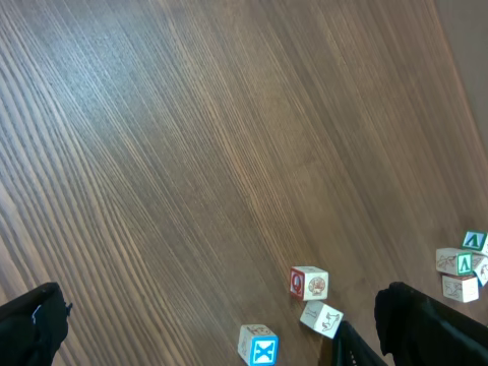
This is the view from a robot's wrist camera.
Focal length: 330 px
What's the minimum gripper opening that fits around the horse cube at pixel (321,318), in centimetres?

That'd be about 2.8 centimetres.

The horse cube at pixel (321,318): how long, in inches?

Approximately 1.6 inches.

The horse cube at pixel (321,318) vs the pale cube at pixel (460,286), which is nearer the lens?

The horse cube is the nearer one.

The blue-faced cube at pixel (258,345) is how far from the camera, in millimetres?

Around 328 millimetres.

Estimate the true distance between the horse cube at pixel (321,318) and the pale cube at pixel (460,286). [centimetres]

Best guess: 22.7 centimetres.

